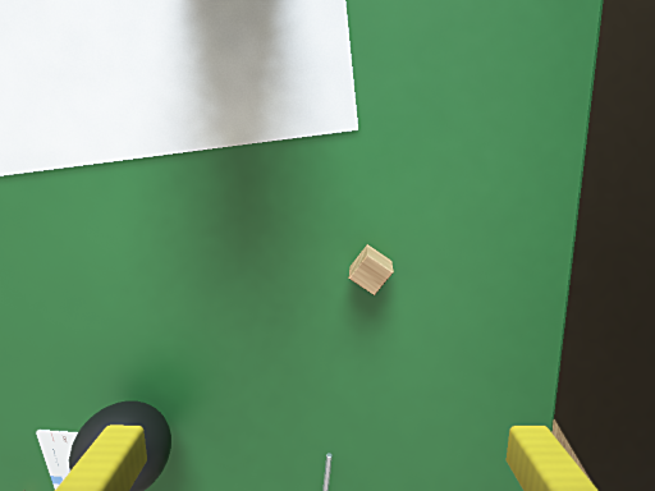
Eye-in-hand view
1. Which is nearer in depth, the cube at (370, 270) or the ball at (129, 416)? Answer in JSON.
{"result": "cube"}
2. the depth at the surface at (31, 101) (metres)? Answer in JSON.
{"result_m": 0.212}
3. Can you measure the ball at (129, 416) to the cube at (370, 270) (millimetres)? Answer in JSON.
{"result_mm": 176}
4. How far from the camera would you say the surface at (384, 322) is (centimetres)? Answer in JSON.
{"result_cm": 23.9}
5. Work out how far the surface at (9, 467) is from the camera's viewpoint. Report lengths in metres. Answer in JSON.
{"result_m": 0.314}
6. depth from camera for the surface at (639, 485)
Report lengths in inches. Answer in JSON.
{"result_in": 15.7}
